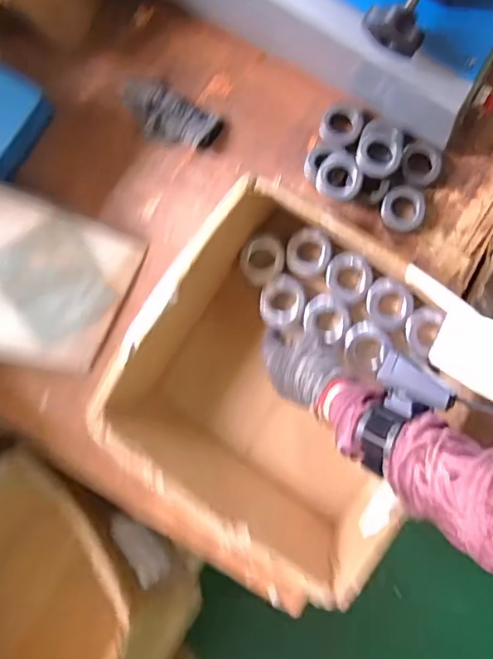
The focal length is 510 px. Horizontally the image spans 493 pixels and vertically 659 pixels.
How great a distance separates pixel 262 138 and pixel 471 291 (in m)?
0.378

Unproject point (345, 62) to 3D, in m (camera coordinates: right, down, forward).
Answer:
(0.121, -0.340, 0.573)

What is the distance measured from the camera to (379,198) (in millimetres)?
663

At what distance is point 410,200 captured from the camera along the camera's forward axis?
65.5 centimetres

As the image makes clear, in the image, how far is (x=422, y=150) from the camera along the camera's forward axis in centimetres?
63.2

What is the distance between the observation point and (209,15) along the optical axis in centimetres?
65.8

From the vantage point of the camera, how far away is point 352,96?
65.5cm

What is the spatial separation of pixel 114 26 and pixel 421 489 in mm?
815

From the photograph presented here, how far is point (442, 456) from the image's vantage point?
0.403m

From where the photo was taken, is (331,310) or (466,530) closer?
(466,530)

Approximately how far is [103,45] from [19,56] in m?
0.152

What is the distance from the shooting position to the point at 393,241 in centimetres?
68.7

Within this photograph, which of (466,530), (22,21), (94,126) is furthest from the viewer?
(94,126)

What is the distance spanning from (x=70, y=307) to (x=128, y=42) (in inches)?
16.73

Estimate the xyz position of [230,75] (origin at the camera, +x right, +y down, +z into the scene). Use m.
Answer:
(-0.027, -0.385, 0.714)

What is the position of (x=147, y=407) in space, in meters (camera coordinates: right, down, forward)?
(-0.105, 0.072, 0.695)

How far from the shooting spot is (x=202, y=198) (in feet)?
2.511

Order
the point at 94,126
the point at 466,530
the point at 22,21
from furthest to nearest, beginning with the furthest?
1. the point at 94,126
2. the point at 22,21
3. the point at 466,530

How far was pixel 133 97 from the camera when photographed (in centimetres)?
73.6

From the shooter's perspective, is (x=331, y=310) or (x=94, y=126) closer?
(x=331, y=310)

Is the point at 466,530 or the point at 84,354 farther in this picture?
the point at 84,354

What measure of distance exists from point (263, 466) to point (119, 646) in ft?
0.809

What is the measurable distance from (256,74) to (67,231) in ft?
1.092
